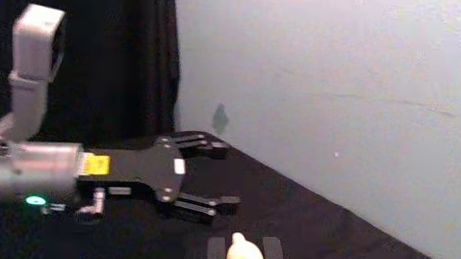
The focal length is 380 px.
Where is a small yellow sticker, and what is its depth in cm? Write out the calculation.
Location: (96, 163)
Opposite edges: (84, 164), (109, 164)
Span in pixels = 109 - 84 = 25 px
True span ≈ 2.3 cm
Distance = focal length · true span / span in pixels = 380 · 2.3 / 25 = 35.0 cm
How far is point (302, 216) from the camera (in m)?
0.543
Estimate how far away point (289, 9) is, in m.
0.618
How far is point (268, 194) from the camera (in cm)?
60.8
